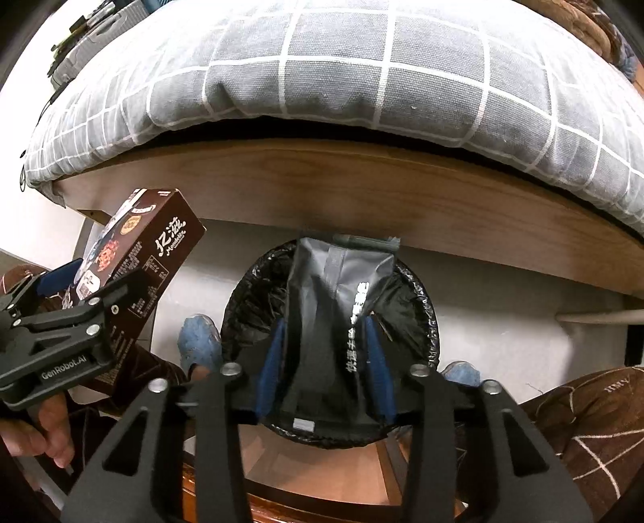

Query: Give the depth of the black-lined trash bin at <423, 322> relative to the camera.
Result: 289 mm.
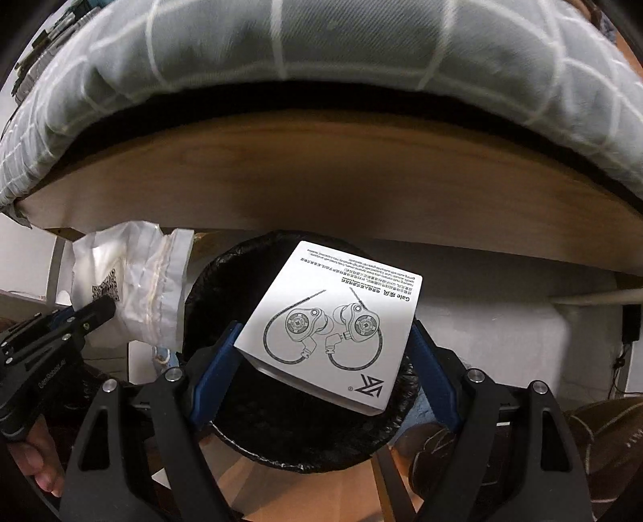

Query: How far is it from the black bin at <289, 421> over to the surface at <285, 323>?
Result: 274 mm.
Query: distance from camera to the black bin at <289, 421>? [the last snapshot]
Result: 292 mm.
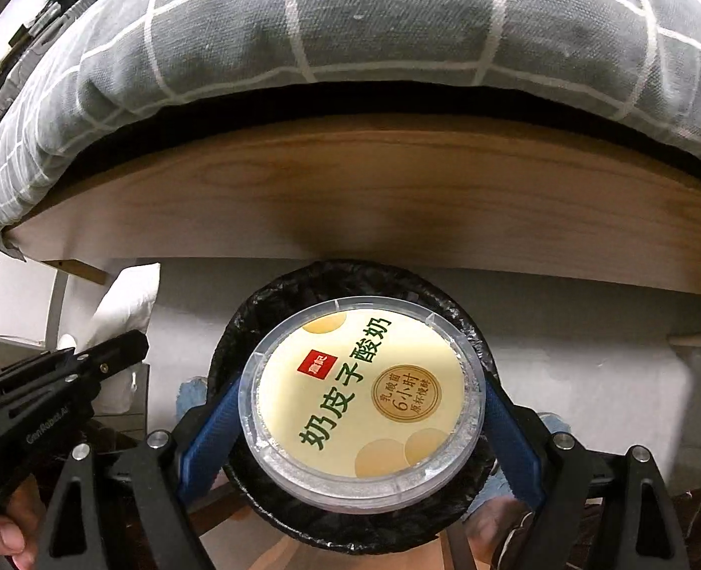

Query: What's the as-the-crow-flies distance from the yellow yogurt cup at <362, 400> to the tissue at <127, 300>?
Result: 141 mm.
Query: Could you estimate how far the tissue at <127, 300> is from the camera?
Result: 141 mm.
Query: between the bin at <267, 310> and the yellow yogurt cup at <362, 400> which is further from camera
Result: The bin.
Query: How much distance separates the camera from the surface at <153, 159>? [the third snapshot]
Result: 147 mm.
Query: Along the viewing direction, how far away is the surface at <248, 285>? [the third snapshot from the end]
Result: 317 mm.
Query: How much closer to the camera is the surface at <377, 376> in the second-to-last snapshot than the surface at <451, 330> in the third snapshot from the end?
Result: 405 mm.
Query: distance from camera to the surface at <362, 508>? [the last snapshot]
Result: 70 mm.
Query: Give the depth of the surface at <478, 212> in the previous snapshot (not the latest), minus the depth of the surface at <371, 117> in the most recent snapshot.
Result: 57 mm.
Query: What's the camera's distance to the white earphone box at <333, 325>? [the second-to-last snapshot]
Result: 105 mm.
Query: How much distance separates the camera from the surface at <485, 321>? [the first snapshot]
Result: 490 mm.
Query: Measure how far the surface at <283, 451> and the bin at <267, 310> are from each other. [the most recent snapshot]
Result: 220 mm.
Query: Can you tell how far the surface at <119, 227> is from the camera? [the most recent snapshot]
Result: 249 mm.
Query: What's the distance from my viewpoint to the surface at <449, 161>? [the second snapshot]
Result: 122 mm.
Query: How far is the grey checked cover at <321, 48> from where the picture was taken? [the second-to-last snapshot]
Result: 54 mm.
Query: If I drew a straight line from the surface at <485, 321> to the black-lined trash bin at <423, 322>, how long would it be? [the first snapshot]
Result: 329 mm.
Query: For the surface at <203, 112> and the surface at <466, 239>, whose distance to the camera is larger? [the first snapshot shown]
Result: The surface at <466, 239>.
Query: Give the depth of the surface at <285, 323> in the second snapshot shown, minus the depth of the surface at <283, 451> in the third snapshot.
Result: 23 mm.
